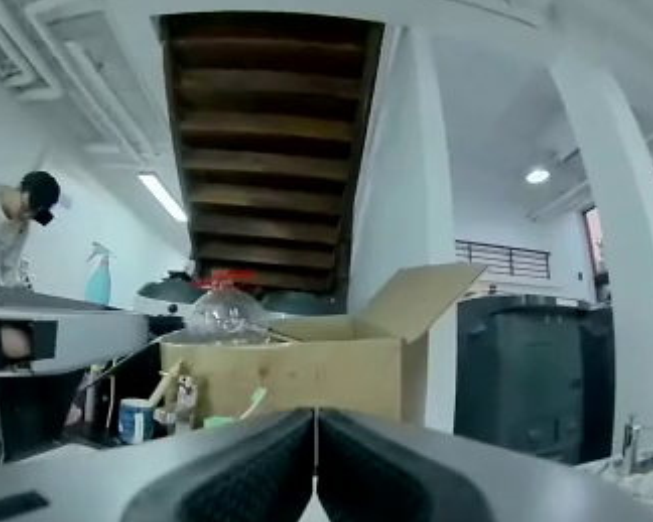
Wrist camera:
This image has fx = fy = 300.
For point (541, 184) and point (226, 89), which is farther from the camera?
Point (541, 184).

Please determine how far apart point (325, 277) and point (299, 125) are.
Approx. 134 cm.

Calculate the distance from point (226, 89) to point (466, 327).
Approx. 180 cm.

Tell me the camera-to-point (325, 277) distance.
Approx. 271 cm.

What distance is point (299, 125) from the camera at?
Approx. 184 cm.

